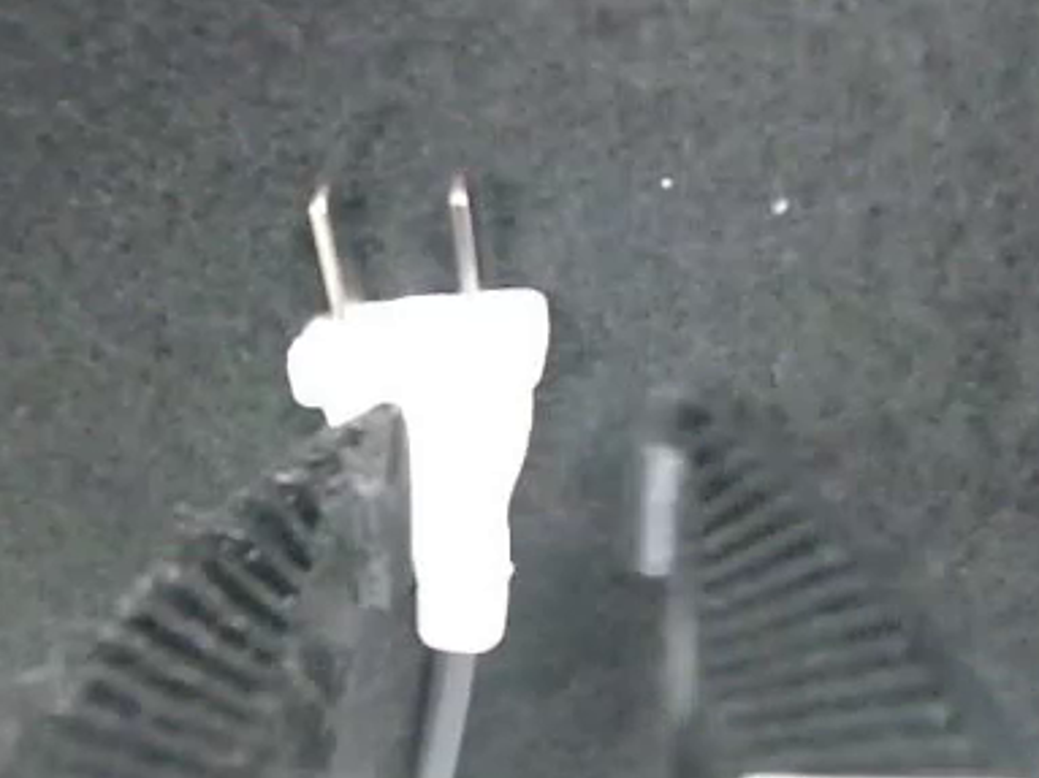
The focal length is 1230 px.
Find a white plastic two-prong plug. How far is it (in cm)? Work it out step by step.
Pixel: (451, 356)
Edge pixels: (293, 391), (530, 425)
Size in pixels = sqrt((530 - 293)**2 + (425 - 391)**2) = 239 px
True size ~ 2.4 cm
Distance from the camera = focal length * true size / size in pixels = 1230 * 2.4 / 239 = 12.4 cm
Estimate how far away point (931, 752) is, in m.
0.083
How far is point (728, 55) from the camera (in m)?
0.115
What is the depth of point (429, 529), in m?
0.126
